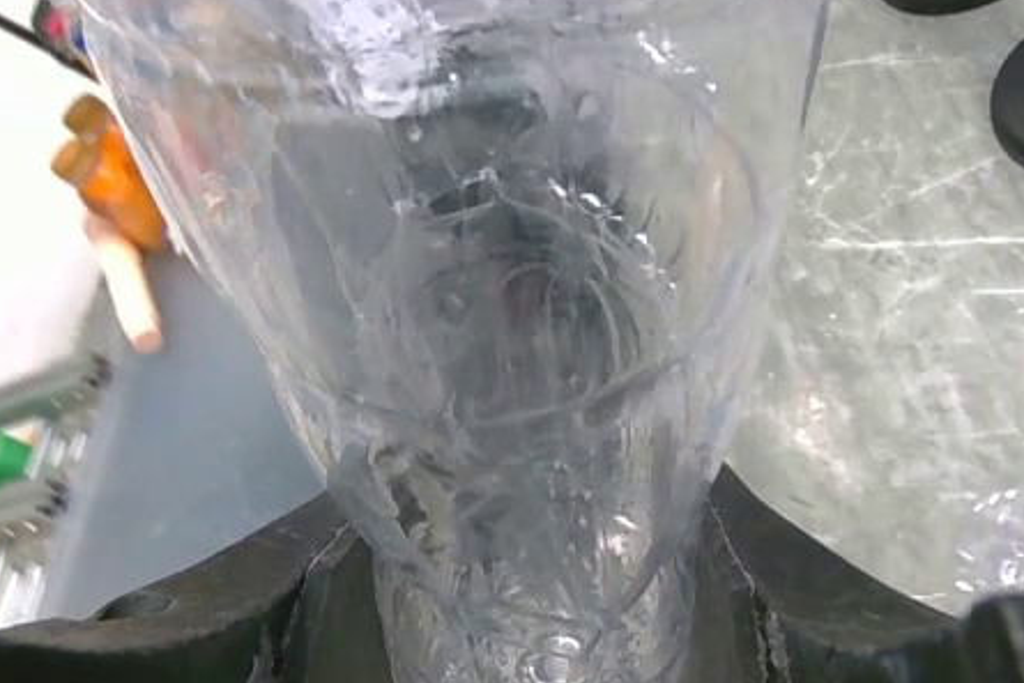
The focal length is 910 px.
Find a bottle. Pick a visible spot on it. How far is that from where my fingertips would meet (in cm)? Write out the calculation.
Where the fingertips would meet: at (550, 443), depth ≈ 14.9 cm
Bottle: at (93, 162), depth ≈ 79.1 cm
Ahead = object depth - fingertip depth = 79.1 - 14.9 = 64.2 cm
Right of the fingertips ≈ -42.6 cm
Down from the fingertips ≈ -16.7 cm
Straight-line distance = √(ahead² + right² + down²) = √(64.2² + (-42.6)² + (-16.7)²) = 78.8 cm
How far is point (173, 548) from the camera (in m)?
0.63
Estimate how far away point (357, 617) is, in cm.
8.9
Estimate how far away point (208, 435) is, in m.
0.68
